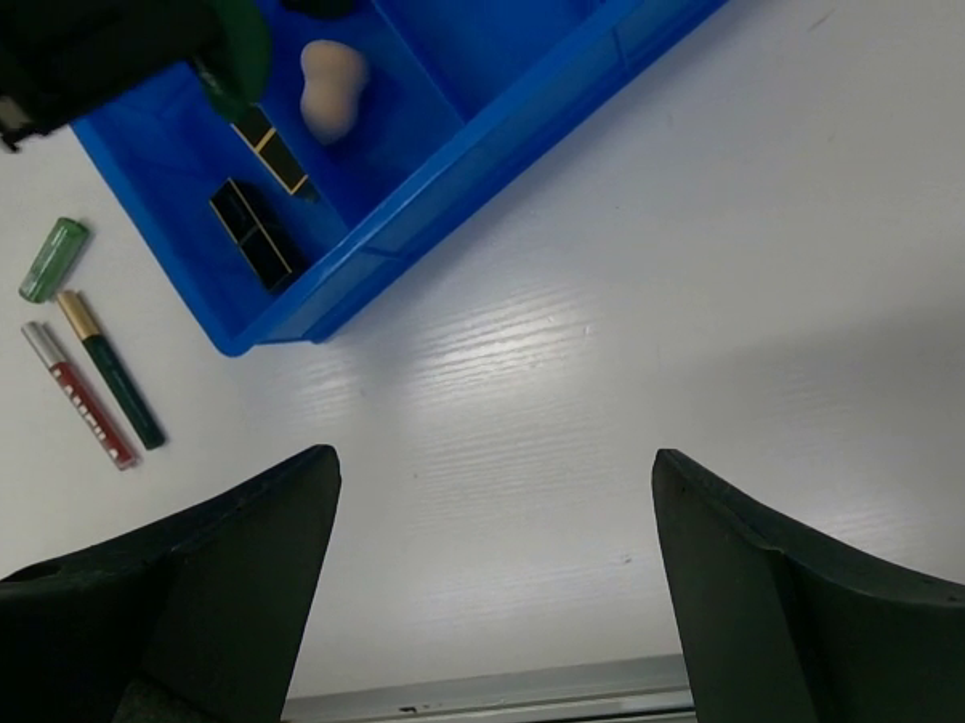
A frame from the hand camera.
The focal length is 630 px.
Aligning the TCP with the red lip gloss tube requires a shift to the left.
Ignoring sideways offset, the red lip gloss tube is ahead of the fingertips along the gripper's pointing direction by 21.5 cm.
